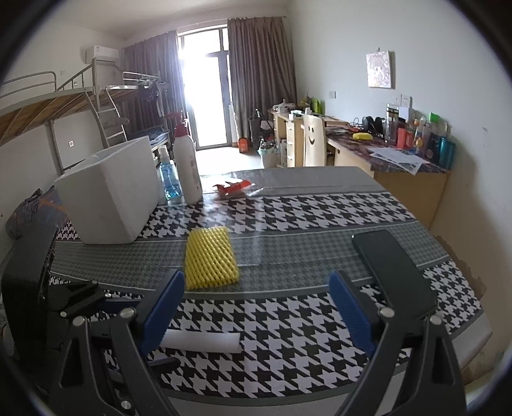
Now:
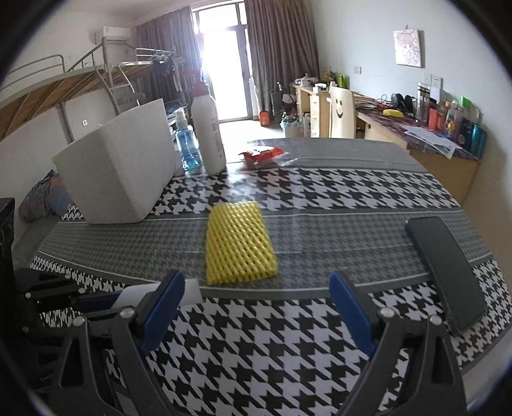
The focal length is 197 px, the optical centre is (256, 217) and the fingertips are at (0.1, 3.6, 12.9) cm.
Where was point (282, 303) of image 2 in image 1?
[243, 302]
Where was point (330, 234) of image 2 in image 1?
[283, 250]
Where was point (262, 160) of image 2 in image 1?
[232, 191]
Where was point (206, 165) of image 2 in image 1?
[185, 196]
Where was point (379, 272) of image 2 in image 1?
[324, 277]
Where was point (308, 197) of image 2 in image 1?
[268, 222]
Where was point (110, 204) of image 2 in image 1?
[107, 228]
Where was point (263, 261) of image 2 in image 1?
[228, 271]
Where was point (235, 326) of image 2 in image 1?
[207, 319]
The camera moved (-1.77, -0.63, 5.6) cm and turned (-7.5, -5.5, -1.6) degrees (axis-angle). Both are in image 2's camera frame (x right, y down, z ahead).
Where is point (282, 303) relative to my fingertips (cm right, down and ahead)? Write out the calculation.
In image 1: (243, 302)
Lens distortion: small
With the camera's turn undone = (243, 302) rotated by (7.5, 5.5, 1.6) degrees = (260, 273)
Parallax in y = 273 - 303 = -30 px
Pixels from centre = 273 - 217 = 56 px
Depth = (focal length * move down - pixels from centre * move ahead) / parallax = (197 * (-0.63) - 56 * 5.6) / (-30) = (-124.11 - 313.6) / (-30) = -437.71 / (-30) = 14.6 cm
Right of the camera ~ 2.1 cm
Down from the camera ~ 6.9 cm
From the fingertips = (right, down, depth) - fingertips = (2.1, 6.9, 14.6) - (0.1, 3.6, 12.9) = (2.0, 3.3, 1.7) cm
Is that point where the fingertips would close? no
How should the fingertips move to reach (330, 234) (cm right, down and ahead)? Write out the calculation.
In image 1: (283, 250)
Lens distortion: too large to triangulate
Depth ~ 19.1 cm
Right of the camera ~ 7.6 cm
Down from the camera ~ 1.7 cm
From the fingertips = (right, down, depth) - fingertips = (7.6, 1.7, 19.1) - (0.1, 3.6, 12.9) = (7.5, -1.9, 6.2) cm
Is that point where the fingertips would close? no
